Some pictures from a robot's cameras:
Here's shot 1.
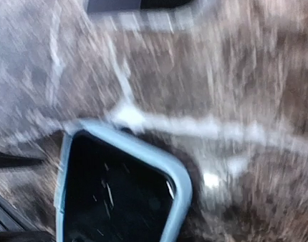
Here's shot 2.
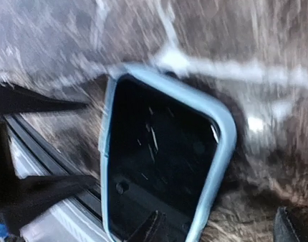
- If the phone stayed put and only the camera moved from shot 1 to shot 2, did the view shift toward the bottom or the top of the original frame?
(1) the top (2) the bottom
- 2
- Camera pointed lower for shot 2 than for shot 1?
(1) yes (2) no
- 1
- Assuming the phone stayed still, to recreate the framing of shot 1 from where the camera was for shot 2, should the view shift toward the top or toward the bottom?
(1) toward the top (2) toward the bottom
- 1
